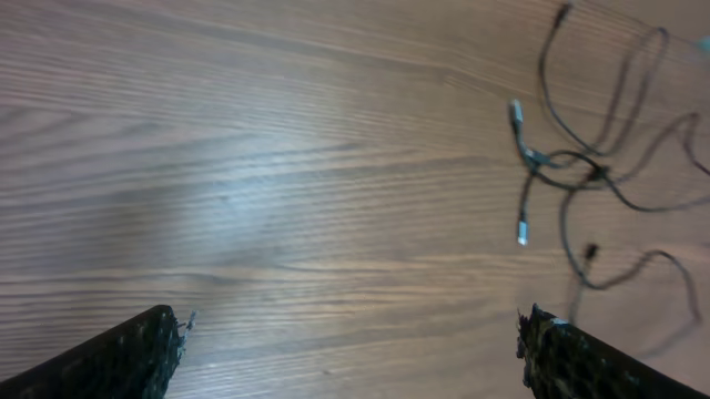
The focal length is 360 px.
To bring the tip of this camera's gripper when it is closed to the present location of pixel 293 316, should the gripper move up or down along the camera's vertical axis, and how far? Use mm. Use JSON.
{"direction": "down", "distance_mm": 76}

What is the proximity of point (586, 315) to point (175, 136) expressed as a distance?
572mm

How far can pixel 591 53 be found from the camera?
54.6 cm

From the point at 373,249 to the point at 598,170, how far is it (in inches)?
15.60

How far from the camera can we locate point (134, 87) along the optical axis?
291 millimetres

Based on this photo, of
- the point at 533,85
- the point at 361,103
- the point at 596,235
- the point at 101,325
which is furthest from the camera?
the point at 596,235

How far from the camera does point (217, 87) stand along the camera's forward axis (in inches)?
12.52

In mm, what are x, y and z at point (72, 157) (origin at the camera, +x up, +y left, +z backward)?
(32, 216, -272)

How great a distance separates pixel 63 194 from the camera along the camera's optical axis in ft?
0.881

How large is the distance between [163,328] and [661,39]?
85.8cm

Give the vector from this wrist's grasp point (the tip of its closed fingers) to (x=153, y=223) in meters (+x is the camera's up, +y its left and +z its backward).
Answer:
(0.015, 0.164, -0.197)

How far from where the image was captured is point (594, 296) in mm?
524

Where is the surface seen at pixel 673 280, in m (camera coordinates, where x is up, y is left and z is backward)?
(-0.140, -0.547, -0.615)

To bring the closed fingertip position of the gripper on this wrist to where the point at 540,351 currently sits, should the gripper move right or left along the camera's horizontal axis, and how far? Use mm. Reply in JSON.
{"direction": "right", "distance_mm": 47}

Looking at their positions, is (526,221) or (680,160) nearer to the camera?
(526,221)

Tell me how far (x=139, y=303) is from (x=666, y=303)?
2.527 feet

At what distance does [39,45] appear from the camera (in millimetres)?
266

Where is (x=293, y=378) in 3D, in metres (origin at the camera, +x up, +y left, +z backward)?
(-0.167, 0.059, -0.335)

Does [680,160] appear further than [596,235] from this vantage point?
Yes

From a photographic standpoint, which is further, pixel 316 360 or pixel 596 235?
pixel 596 235

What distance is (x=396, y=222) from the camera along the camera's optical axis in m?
0.389

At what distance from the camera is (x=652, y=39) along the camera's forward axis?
0.618 meters

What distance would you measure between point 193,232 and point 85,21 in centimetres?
18.4

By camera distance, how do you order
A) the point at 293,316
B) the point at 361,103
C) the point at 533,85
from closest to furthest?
the point at 293,316 → the point at 361,103 → the point at 533,85

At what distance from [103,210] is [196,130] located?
96 mm

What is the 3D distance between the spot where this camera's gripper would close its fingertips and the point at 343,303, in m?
0.274

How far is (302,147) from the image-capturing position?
0.348 meters
